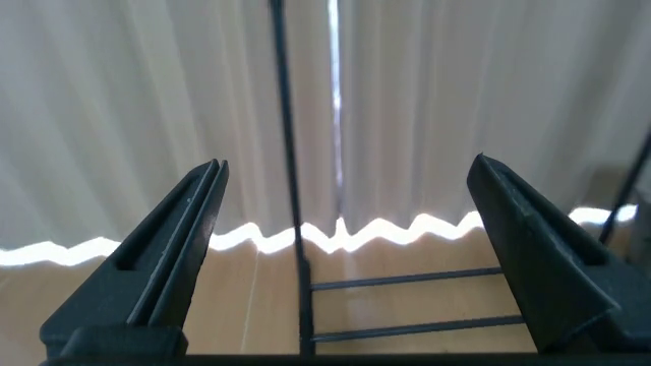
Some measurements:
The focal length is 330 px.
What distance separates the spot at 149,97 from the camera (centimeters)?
91.0

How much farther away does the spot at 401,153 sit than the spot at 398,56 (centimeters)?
14.3

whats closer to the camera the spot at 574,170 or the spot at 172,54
spot at 172,54

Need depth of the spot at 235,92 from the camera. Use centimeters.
87.5

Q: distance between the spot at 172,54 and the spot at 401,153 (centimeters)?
66.6

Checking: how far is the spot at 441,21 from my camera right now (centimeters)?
80.1

